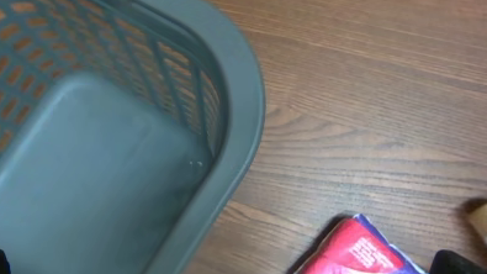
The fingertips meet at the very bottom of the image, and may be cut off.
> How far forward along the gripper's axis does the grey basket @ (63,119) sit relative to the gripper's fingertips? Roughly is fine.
The fingertips would draw level with the grey basket @ (63,119) after a forward move of 37 cm.
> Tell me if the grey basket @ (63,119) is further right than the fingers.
No.
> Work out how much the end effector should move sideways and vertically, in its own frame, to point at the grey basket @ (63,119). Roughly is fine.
The in-plane displacement from the gripper axis to the grey basket @ (63,119) amounts to 18 cm to the left and 13 cm down.
